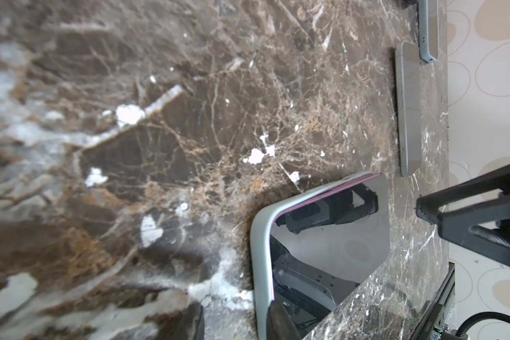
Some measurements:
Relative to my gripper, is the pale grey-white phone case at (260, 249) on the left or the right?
right
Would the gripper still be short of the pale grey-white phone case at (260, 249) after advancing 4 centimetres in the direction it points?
nope
